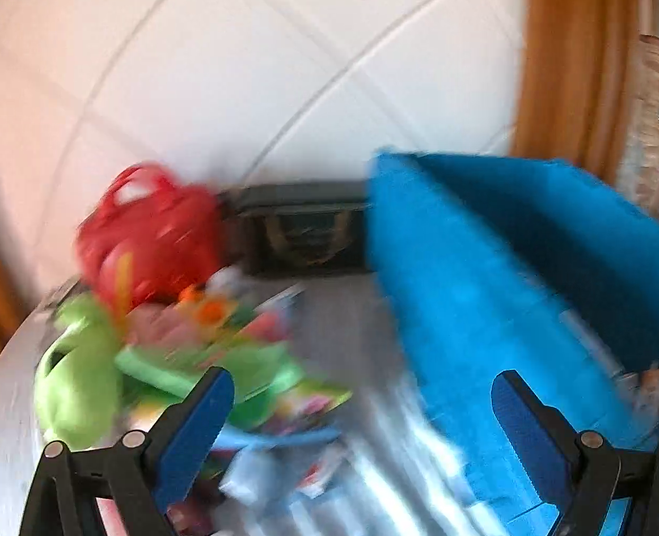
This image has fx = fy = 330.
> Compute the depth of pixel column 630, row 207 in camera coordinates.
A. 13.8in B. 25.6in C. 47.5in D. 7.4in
A
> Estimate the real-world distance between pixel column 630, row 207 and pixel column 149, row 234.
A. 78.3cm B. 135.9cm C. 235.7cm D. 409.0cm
A
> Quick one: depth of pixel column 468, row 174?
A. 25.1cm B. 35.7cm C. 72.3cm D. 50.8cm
D
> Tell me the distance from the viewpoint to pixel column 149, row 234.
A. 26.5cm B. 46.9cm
B
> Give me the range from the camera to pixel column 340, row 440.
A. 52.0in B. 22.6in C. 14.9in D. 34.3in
C
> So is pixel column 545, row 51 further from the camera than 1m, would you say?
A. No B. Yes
A
